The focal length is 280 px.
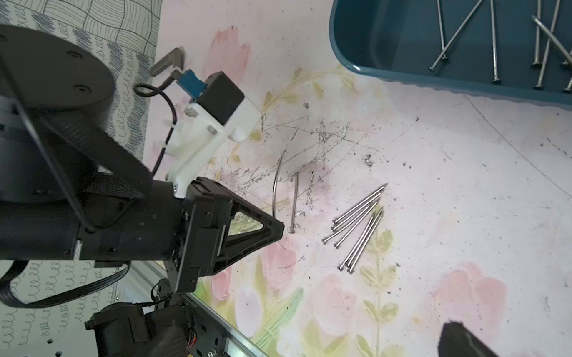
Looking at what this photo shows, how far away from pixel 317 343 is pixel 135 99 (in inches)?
24.21

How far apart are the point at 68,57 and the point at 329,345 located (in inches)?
13.21

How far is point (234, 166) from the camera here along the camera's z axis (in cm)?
44.6

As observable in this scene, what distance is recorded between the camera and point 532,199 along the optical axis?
0.677ft

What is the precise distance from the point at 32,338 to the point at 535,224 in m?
0.870

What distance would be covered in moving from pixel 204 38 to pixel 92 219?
41.8 cm

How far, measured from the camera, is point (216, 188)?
23.0 centimetres

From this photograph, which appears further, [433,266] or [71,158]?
[433,266]

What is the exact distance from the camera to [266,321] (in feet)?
1.274

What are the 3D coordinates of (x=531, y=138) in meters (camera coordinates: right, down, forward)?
(0.197, -0.030, 0.209)

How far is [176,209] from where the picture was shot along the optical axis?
213mm

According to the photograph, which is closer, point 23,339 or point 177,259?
point 177,259

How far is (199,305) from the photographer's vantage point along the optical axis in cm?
49.4

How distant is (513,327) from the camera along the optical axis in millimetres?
211

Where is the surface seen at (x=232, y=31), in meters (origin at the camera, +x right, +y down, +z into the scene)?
(-0.083, -0.222, 0.464)

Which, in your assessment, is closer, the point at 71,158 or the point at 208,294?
the point at 71,158

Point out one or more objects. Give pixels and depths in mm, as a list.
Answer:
- box (349, 40): 275 mm

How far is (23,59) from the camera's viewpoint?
0.143 m
